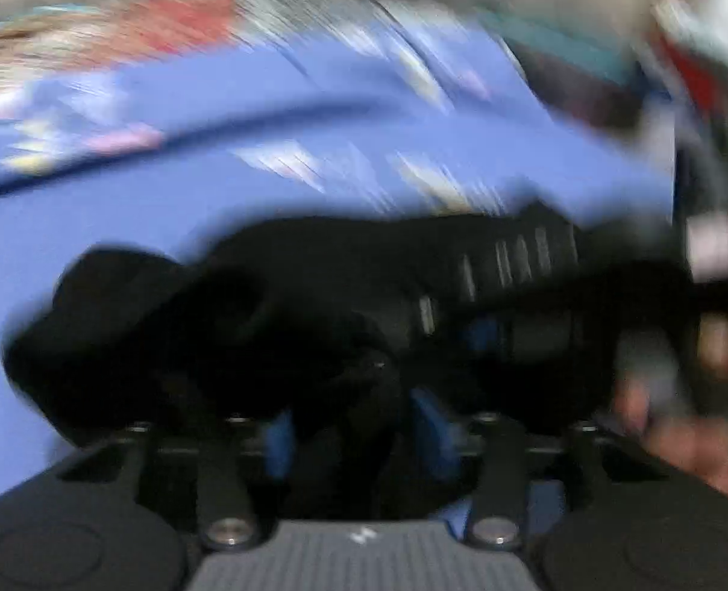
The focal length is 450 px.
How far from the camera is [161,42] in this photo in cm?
52.3

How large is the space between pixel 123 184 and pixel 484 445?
0.449 meters

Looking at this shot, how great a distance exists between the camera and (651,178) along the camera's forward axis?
56.5 cm

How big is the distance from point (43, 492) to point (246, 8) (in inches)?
33.20

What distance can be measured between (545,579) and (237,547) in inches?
1.73

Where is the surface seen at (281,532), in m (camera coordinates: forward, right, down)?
(0.060, -0.012, 0.035)

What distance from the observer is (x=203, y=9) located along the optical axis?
65.4 cm

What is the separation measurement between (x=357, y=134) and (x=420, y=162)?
0.108m

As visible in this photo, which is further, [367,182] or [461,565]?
[367,182]

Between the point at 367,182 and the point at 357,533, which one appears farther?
the point at 367,182

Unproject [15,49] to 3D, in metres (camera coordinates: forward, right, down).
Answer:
(0.477, -0.564, -0.399)

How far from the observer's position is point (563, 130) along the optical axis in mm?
635

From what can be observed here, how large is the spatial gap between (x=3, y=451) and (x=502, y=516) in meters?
0.253

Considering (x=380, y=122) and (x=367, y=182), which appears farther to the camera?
(x=380, y=122)

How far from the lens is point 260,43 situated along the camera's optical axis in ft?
1.917

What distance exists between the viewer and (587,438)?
85 millimetres

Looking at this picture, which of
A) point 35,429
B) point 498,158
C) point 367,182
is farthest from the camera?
point 498,158

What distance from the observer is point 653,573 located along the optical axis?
0.043m

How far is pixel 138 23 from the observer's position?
0.573 metres

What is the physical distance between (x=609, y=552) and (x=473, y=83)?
762 mm

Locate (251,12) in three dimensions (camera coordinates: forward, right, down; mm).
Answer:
(655, -196, -494)

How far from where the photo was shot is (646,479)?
68 millimetres

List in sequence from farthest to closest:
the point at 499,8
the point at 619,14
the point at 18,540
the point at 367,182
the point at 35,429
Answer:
the point at 499,8 → the point at 619,14 → the point at 367,182 → the point at 35,429 → the point at 18,540
